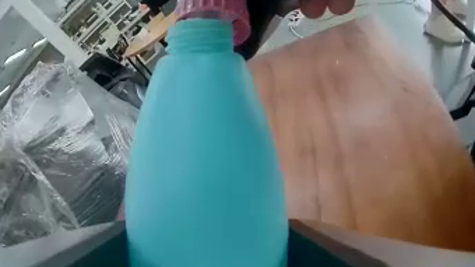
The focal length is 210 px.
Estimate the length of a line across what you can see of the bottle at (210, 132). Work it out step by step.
Physical size ≈ 4.7 cm
Opposite edges: (134, 140), (269, 126)
Apparent size = sqrt((269 - 134)^2 + (140 - 126)^2) = 136 px
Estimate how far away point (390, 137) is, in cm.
21.7
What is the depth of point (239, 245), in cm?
6.1
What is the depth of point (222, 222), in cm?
6.1
